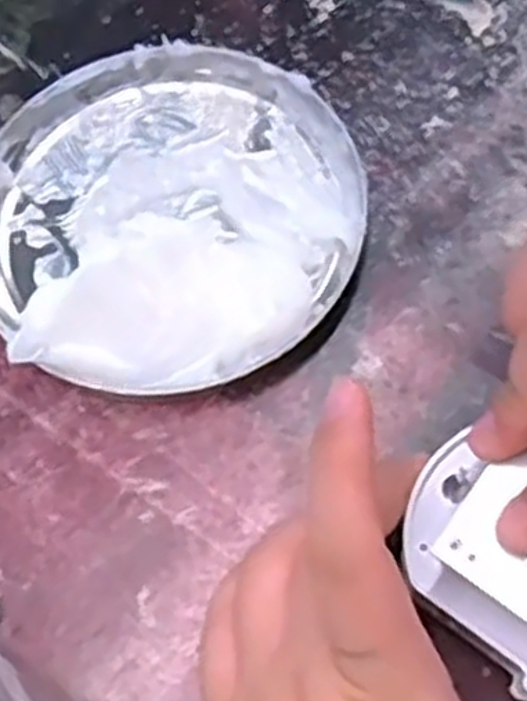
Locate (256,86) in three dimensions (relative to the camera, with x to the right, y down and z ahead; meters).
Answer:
(-0.002, -0.096, 0.345)

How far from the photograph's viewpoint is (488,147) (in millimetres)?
332

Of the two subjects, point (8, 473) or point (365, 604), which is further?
point (8, 473)

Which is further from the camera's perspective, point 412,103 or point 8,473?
point 412,103

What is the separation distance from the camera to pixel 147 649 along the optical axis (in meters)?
0.28

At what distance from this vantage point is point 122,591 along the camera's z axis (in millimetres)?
284

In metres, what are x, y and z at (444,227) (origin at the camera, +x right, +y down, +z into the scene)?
(0.061, -0.042, 0.320)

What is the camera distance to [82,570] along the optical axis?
28.7 centimetres

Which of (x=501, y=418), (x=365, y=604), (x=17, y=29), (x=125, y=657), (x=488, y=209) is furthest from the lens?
(x=17, y=29)

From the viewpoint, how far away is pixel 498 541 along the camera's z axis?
23.7 centimetres

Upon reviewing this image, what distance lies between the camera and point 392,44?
353 mm

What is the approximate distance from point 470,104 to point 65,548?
0.663ft

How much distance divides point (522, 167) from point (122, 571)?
0.608 feet

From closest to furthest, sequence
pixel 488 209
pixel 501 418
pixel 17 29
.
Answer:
pixel 501 418 < pixel 488 209 < pixel 17 29

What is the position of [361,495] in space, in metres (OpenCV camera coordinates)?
(0.021, 0.031, 0.209)

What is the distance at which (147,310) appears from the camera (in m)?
0.29

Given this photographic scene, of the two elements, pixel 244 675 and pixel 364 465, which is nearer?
pixel 364 465

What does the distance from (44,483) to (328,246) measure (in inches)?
4.49

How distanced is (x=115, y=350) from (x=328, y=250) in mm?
76

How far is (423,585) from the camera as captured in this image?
0.828 feet

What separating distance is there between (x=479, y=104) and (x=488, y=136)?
1.4 cm

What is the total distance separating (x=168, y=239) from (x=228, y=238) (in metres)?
0.02

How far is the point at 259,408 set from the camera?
30.2cm
